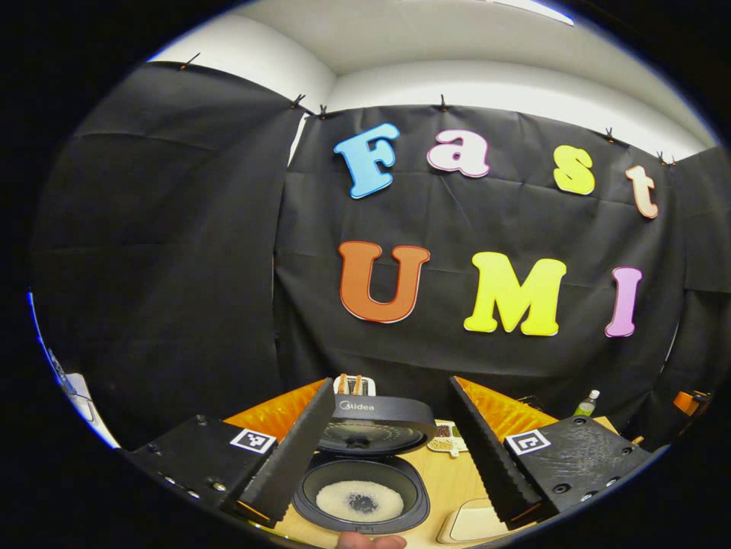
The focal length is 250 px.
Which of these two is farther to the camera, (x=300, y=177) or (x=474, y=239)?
(x=300, y=177)

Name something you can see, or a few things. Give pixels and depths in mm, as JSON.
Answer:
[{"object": "white chopstick holder", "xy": [354, 383], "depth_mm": 594}, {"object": "divided dish", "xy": [448, 438], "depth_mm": 482}, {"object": "rice cooker", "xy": [379, 412], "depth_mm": 209}]

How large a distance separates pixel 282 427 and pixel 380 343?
71.8 cm

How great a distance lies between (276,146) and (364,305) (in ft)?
2.577

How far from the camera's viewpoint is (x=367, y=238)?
2.706 ft

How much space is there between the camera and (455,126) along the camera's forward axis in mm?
705

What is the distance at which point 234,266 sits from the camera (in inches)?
29.80

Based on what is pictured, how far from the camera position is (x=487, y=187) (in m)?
0.678

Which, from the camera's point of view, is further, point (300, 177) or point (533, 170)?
point (300, 177)

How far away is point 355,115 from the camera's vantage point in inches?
32.67

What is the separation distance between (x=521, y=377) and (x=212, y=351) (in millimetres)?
1047

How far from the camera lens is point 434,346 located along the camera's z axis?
28.35 inches

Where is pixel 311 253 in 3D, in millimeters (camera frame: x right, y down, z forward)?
(-202, -87, 875)

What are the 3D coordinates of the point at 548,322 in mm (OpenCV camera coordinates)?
(571, 176, 592)

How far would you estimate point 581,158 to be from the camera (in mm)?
521

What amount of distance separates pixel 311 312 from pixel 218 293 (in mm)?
346

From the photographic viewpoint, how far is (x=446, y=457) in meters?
0.410

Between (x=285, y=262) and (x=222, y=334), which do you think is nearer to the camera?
(x=222, y=334)
